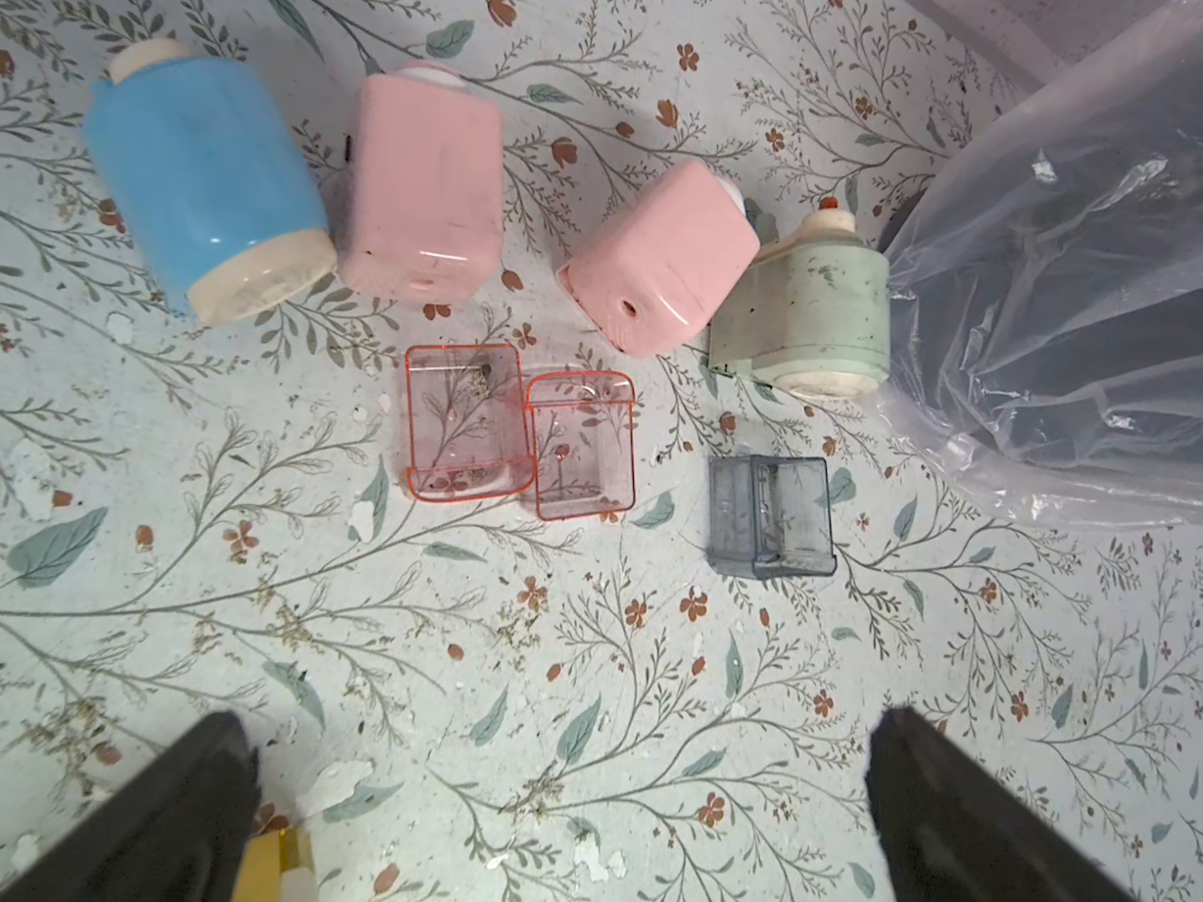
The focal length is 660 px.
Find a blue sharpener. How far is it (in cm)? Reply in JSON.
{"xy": [208, 182], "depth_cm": 19.0}
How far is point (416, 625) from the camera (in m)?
0.280
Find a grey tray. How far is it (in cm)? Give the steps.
Position in the image: (769, 515)
Edges: (770, 455), (770, 578)
Span in the image = 578 - 455 = 123 px
True span ≈ 6.3 cm
Depth = focal length × true span / span in the image = 660 × 6.3 / 123 = 33.8 cm
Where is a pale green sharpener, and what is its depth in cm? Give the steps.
Position in the image: (803, 309)
Edges: (799, 226), (799, 394)
Span in the image = 394 - 226 = 168 px
True span ≈ 7.6 cm
Depth = focal length × true span / span in the image = 660 × 7.6 / 168 = 29.9 cm
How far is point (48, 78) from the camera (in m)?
0.247
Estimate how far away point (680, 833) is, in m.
0.319
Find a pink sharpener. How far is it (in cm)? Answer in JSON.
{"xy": [421, 188], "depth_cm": 22.2}
